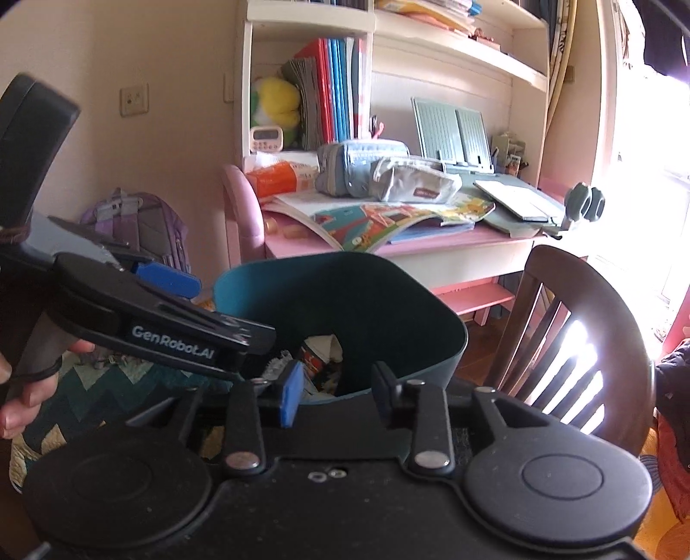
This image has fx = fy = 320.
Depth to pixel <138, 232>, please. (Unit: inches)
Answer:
27.4 in.
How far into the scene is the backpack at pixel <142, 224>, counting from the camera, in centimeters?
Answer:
70.1 cm.
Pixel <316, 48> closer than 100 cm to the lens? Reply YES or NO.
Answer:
YES.
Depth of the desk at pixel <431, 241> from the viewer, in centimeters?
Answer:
49.2 cm.
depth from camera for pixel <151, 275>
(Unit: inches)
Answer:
7.6 in.
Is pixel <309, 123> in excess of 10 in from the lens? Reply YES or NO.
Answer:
YES.
